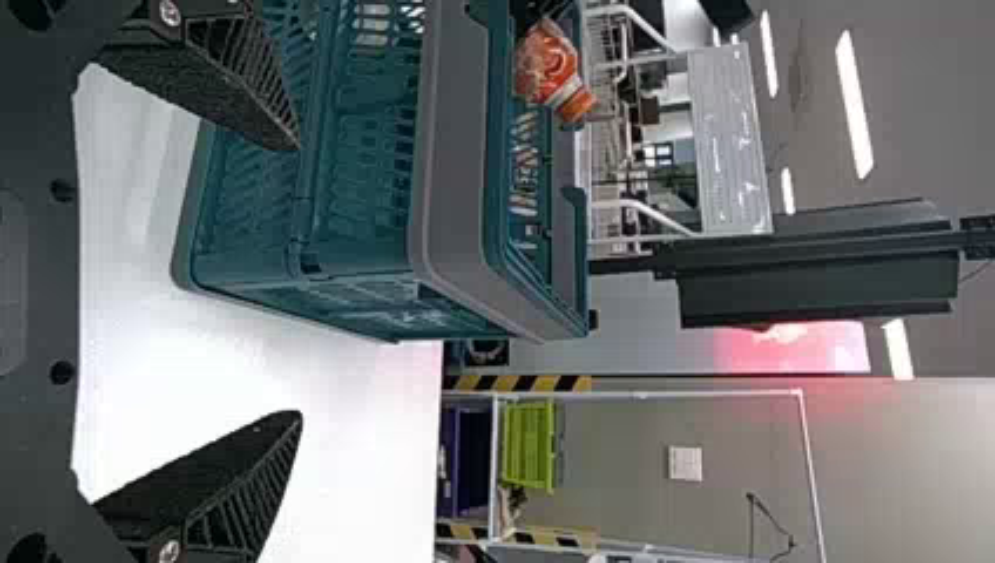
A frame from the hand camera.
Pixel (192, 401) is 0 mm above the table.
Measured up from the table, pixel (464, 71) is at 219 mm.
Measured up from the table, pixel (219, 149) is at 18 mm.
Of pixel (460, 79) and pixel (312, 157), pixel (460, 79) is higher.
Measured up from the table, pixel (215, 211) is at 20 mm.
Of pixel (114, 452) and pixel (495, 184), pixel (495, 184) is higher.
